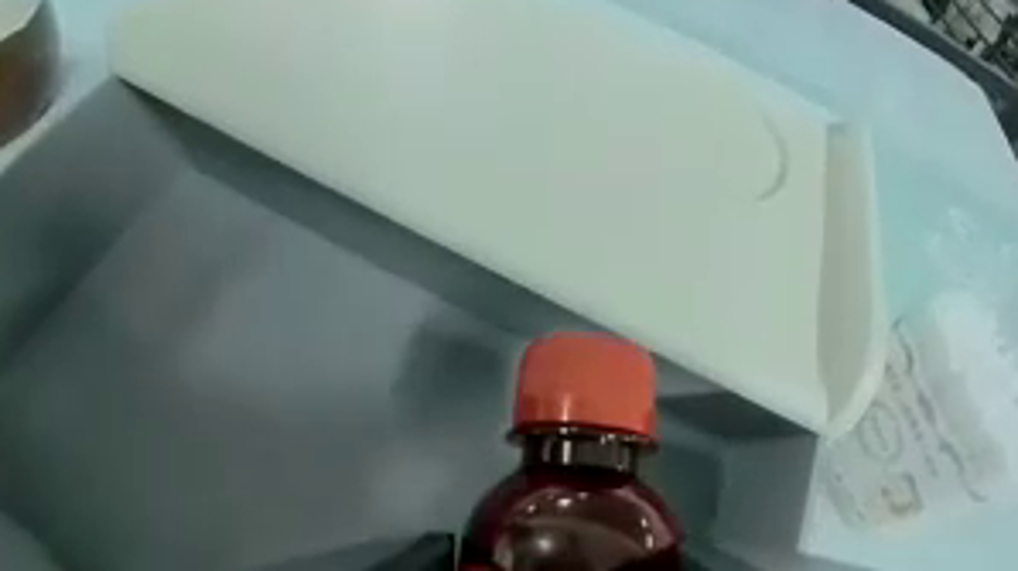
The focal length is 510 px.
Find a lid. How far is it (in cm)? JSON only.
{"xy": [572, 381], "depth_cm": 9.9}
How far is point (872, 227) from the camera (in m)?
0.143
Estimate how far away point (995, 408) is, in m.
0.131
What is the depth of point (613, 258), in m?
0.131
